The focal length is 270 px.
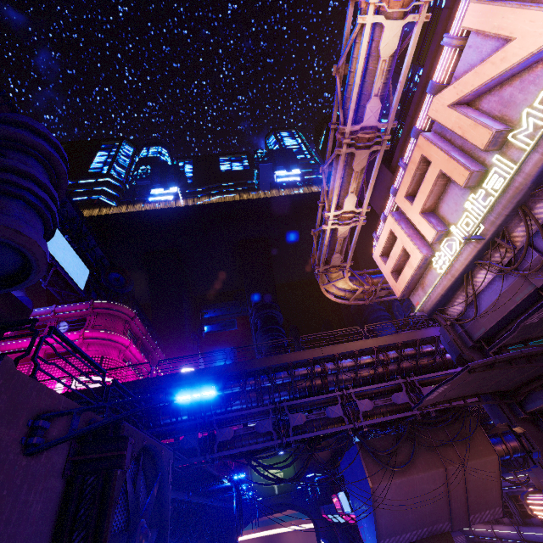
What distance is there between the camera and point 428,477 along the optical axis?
1950 cm

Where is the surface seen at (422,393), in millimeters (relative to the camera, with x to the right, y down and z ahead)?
(11068, 8948, 19953)

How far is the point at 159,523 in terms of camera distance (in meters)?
7.96

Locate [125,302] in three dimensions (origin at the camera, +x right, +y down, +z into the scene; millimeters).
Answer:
(-22455, 4751, 41656)

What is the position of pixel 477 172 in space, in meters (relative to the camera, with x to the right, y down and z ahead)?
(7.13, -3.42, 9.41)

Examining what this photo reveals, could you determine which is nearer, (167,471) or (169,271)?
(167,471)

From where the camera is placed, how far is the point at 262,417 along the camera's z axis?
19.3 metres

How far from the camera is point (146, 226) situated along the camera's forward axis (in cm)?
7131

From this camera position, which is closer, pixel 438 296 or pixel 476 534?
pixel 438 296

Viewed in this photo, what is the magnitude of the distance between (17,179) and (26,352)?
6.42 m

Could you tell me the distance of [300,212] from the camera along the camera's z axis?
247ft

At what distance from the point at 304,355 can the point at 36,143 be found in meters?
18.5

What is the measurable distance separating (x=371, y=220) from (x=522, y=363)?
75400 mm

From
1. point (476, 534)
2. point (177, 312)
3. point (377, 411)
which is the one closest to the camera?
point (377, 411)

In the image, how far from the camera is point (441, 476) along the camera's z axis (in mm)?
19625

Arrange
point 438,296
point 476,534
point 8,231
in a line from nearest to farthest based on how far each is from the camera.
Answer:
point 8,231, point 438,296, point 476,534

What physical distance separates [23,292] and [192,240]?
3826 cm

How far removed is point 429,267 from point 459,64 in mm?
8042

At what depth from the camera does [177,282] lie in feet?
238

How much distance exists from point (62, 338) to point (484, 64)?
14.1 m

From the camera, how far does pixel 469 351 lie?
12.5 m

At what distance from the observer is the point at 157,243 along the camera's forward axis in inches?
2800

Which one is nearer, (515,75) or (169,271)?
(515,75)
